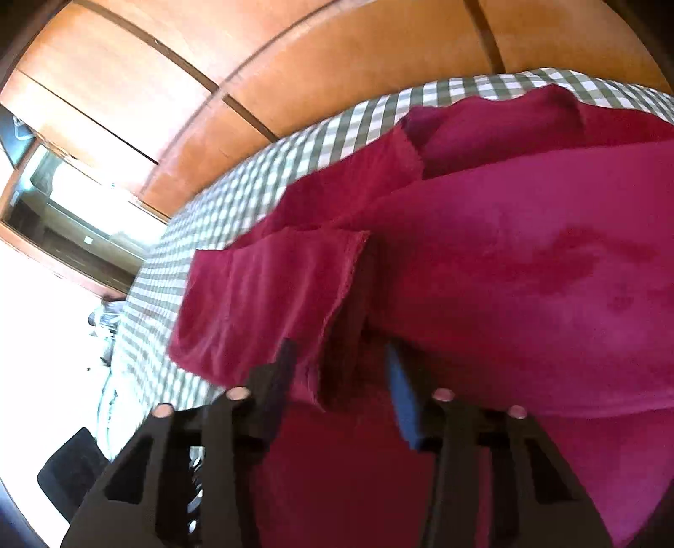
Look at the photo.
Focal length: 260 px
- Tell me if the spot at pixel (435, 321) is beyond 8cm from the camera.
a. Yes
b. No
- a
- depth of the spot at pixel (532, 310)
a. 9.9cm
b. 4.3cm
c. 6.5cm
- a
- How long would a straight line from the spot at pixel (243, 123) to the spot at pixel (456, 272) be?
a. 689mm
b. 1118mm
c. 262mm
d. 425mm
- d
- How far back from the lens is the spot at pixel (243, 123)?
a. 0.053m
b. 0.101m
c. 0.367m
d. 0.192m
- c
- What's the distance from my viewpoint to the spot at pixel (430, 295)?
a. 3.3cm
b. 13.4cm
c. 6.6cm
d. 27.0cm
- b
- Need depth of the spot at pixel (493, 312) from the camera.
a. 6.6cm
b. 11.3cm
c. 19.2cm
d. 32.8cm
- b
